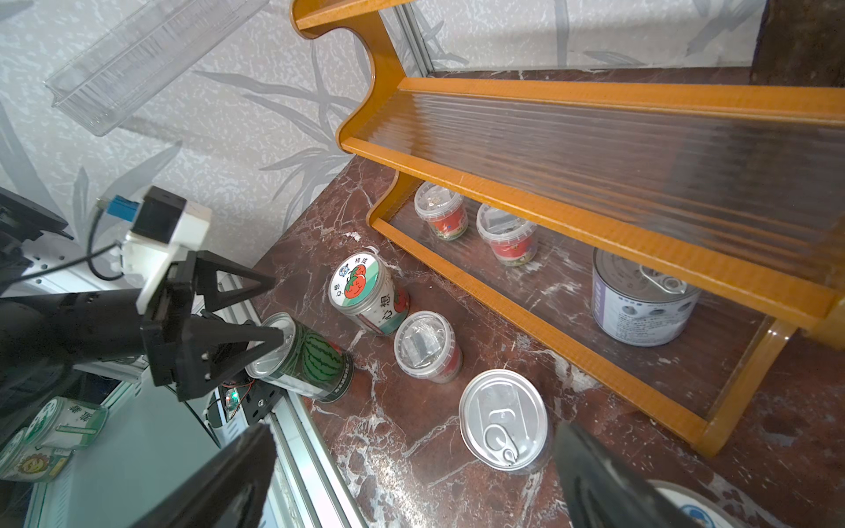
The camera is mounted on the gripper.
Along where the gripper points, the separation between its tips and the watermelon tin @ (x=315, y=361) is 215 mm.
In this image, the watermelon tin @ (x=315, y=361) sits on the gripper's left.
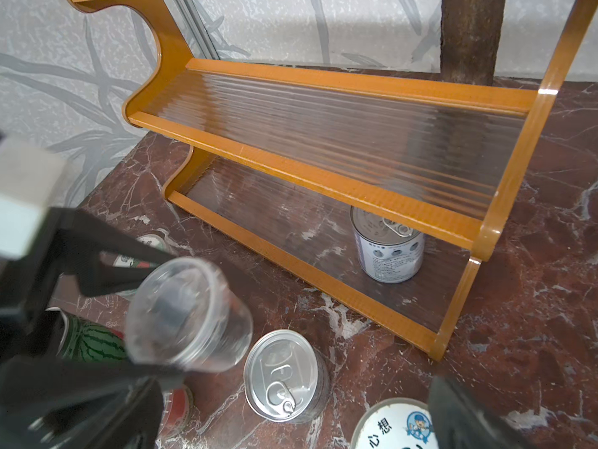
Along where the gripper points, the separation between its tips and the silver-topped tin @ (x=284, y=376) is 121 mm.
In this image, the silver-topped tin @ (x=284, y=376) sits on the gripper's left.
